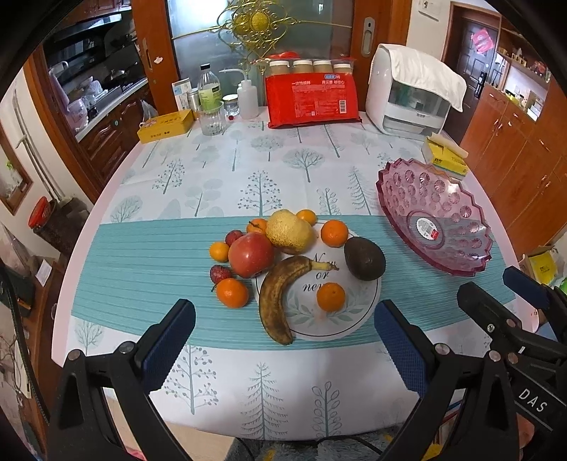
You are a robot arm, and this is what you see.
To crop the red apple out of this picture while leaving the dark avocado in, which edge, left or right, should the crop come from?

left

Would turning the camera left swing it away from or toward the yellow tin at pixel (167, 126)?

toward

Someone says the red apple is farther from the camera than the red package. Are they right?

no

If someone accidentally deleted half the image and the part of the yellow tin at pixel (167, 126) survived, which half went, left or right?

right

